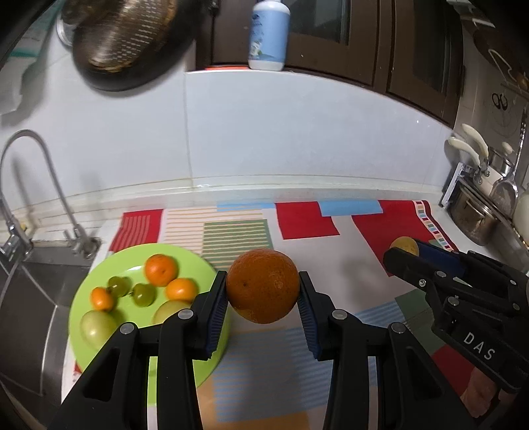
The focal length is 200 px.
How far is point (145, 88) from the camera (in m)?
0.22
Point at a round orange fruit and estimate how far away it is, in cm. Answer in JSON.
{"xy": [263, 278], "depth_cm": 9.6}
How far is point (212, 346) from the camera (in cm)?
6.9
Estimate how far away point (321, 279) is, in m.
0.27
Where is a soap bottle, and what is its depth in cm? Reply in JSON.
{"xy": [263, 60], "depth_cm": 23.7}
